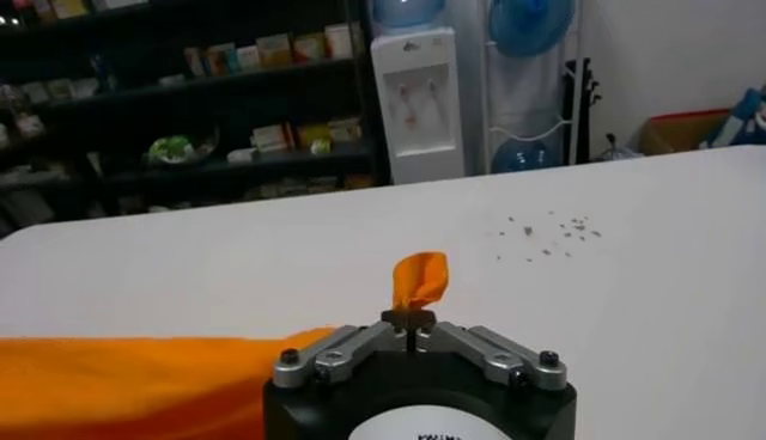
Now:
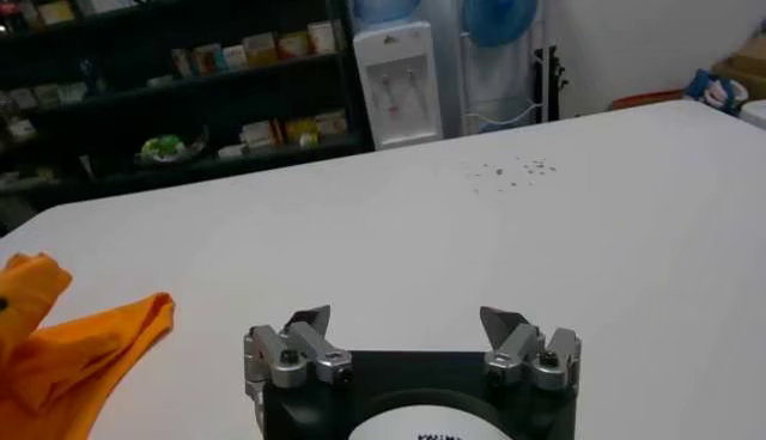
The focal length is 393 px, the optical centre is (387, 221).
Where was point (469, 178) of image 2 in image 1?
[491, 237]
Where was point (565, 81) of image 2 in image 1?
[597, 96]
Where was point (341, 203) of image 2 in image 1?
[334, 259]
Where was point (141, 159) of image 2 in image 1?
[149, 160]
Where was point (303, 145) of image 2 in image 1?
[315, 152]
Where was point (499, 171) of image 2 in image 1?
[529, 229]
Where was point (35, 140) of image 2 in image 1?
[43, 136]
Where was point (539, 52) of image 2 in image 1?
[571, 63]
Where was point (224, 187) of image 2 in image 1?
[207, 219]
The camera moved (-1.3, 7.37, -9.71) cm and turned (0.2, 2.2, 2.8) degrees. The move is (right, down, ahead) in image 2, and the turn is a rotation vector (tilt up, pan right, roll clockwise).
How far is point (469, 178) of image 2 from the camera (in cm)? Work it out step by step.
Same point in image 1: (491, 237)
Lens distortion: small
With the camera's turn undone = (491, 237) rotated by (-0.2, -2.2, -2.8) degrees = (476, 234)
Disparity in y = 234 - 178 = 56 px
Pixels from centre = 234 - 221 = 13 px
Depth = (focal length × move down - pixels from centre × move ahead) / disparity = (393 × 7.37 - 13 × (-9.71)) / 56 = (2896.41 - (-126.23)) / 56 = 3022.64 / 56 = 54.0 cm
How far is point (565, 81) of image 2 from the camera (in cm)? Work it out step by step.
Same point in image 1: (597, 96)
Lens distortion: small
With the camera's turn undone = (597, 96) rotated by (-0.2, -2.2, -2.8) degrees = (572, 90)
Disparity in y = 90 - 81 = 9 px, too small to triangulate
Estimated depth ≈ 176.7 cm
